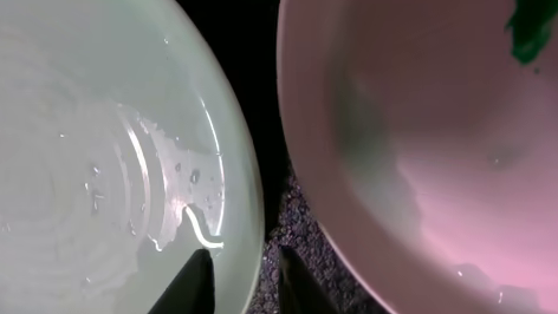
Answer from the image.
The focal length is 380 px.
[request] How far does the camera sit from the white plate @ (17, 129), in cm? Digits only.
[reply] 12.3
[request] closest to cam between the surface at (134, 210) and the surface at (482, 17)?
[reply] surface at (482, 17)
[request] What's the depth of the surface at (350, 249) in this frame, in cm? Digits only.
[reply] 11.0
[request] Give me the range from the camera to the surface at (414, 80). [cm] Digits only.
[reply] 9.6
